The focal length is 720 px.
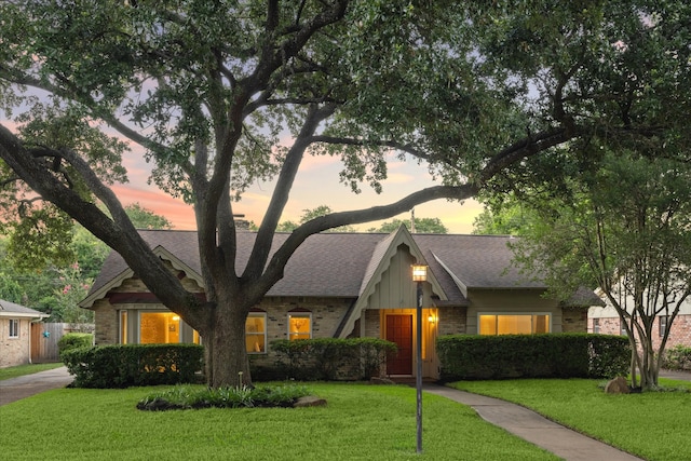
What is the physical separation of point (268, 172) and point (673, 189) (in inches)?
422

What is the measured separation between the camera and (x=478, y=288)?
23328mm

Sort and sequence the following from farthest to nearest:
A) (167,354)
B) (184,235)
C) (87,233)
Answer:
(87,233) → (184,235) → (167,354)

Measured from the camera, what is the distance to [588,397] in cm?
1742

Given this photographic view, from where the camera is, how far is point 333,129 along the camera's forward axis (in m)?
19.2

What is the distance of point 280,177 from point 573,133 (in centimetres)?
671

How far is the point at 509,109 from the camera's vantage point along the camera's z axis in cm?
1398

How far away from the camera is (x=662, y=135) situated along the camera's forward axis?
13891mm

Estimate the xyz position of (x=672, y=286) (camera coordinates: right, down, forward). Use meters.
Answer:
(8.67, 1.49, 19.08)

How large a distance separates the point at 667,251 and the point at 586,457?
9.06 m

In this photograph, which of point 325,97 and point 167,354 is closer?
point 325,97

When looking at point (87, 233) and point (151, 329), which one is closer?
point (151, 329)

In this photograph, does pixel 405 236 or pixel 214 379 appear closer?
pixel 214 379

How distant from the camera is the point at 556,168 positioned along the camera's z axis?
15.7 metres

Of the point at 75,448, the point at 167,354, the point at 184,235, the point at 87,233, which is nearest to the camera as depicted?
the point at 75,448

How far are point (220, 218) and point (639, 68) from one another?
31.0ft

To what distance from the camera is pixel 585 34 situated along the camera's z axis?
11.9 m

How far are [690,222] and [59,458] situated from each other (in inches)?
595

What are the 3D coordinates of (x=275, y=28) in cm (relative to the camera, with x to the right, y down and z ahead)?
(-126, -367, 1305)

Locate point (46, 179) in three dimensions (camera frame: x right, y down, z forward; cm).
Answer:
(-579, -98, 1395)

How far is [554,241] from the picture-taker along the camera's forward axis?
1978 cm

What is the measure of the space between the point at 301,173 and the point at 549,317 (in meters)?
11.6

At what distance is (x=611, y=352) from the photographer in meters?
22.8
